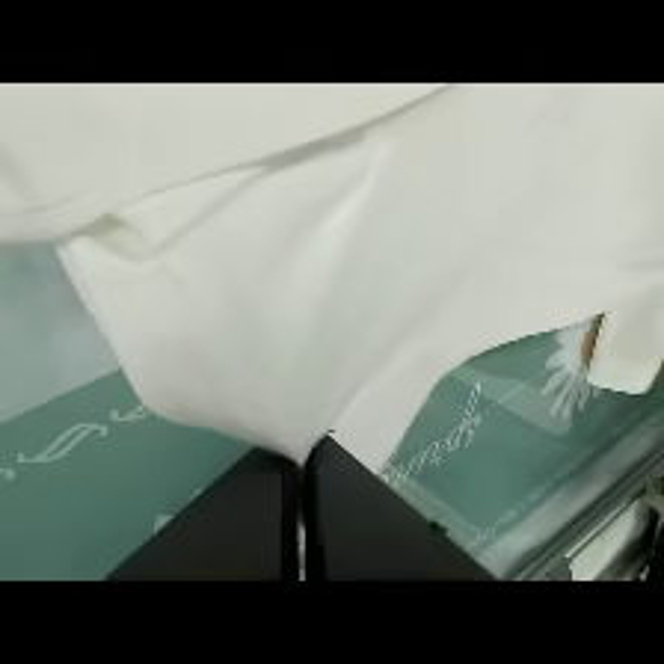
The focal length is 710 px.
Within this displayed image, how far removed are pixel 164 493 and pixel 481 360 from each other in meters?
0.20

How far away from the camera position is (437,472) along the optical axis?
41.9cm

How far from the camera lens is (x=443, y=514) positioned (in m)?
0.45

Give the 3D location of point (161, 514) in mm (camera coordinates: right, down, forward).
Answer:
(-60, 70, 291)

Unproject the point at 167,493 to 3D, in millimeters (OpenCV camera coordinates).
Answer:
(-57, 61, 288)

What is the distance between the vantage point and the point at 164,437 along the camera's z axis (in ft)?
0.90

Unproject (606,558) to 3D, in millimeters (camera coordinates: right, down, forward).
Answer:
(285, 207, 684)

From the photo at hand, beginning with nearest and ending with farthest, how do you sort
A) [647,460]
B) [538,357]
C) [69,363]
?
[69,363], [538,357], [647,460]

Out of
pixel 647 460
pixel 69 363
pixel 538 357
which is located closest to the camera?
pixel 69 363

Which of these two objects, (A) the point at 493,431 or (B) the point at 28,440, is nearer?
(B) the point at 28,440

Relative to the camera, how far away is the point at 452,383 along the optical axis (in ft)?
1.28

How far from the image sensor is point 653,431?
642mm

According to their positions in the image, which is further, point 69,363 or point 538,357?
point 538,357

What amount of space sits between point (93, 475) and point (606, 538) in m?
0.55

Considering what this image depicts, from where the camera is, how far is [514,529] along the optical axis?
20.68 inches

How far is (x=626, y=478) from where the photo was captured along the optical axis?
644 mm

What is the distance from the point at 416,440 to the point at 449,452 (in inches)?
1.48

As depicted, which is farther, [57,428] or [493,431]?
[493,431]

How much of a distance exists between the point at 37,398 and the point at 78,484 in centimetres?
4.3

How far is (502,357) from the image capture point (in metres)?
0.41

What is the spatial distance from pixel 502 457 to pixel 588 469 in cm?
15.0

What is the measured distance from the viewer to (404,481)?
1.313 feet

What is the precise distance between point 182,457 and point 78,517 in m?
0.04
